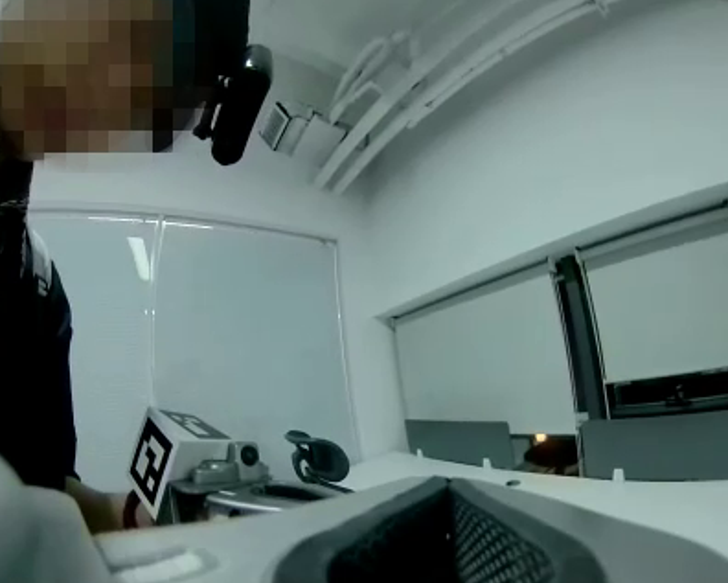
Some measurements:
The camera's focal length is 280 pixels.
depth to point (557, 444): 0.97 m.
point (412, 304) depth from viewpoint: 1.88 m.
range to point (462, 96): 1.65 m.
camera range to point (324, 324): 1.98 m.
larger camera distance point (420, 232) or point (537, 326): Point (420, 232).
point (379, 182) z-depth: 2.35 m.
